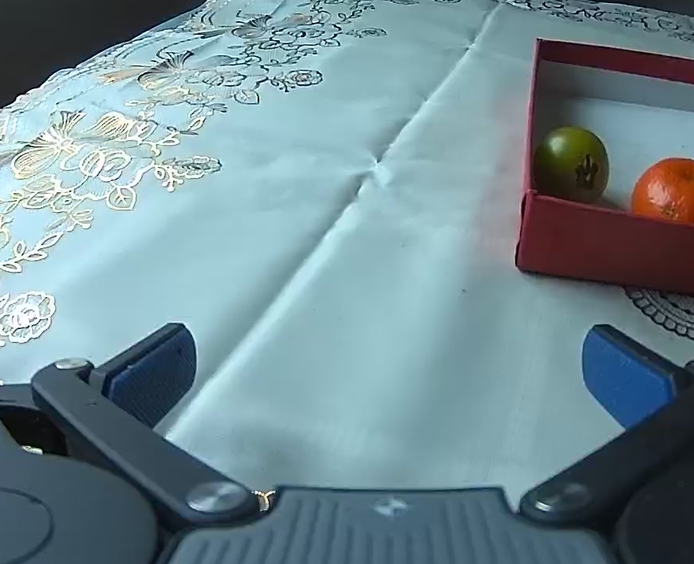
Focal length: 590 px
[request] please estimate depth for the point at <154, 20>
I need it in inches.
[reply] 30.2
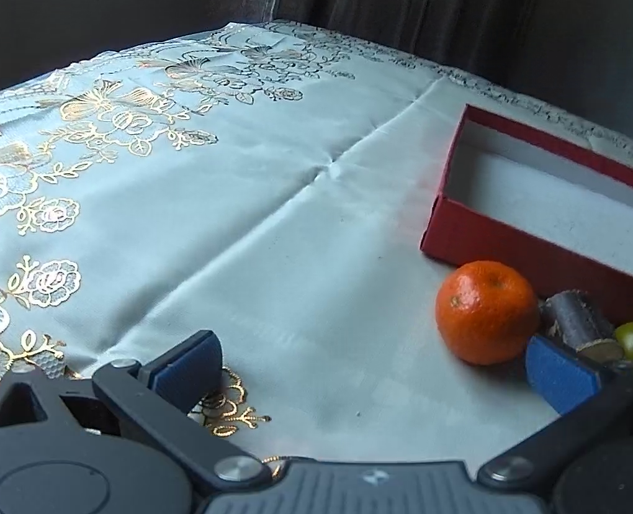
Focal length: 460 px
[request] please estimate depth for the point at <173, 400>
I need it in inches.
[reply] 4.4
